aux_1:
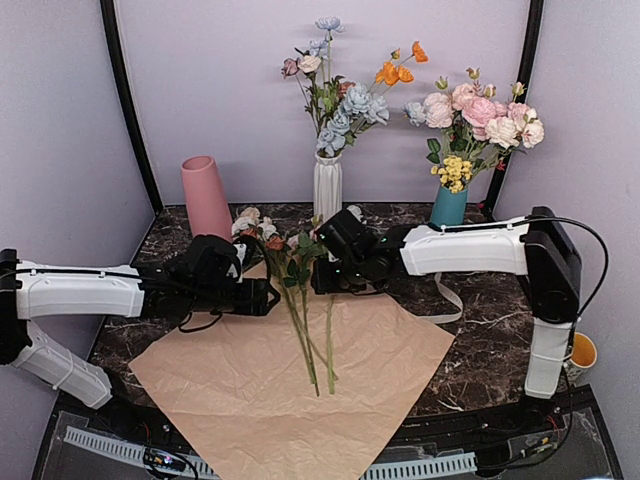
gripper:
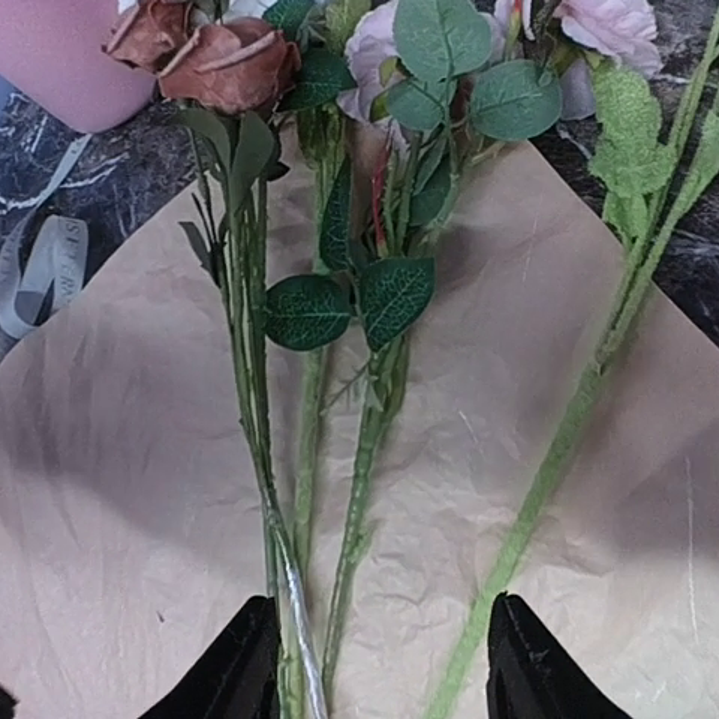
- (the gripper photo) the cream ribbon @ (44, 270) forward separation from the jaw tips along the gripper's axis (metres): 0.228
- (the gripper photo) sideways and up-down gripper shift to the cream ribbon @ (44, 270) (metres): 0.230 left, 0.016 up
